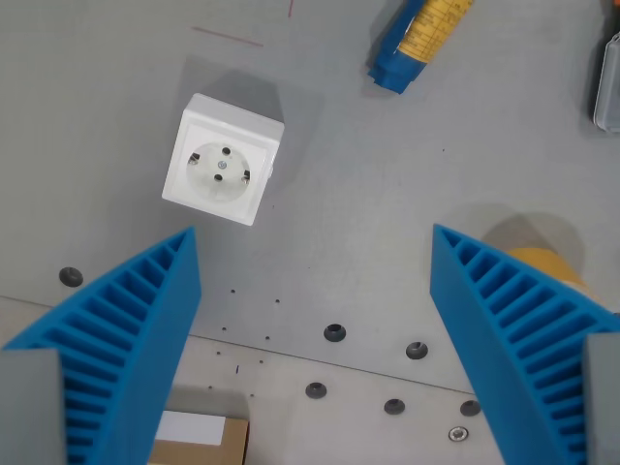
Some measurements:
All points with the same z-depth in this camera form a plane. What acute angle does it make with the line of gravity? approx. 65°
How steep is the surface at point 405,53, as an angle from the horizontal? approx. 20°
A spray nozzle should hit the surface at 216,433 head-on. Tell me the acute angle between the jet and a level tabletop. approx. 20°
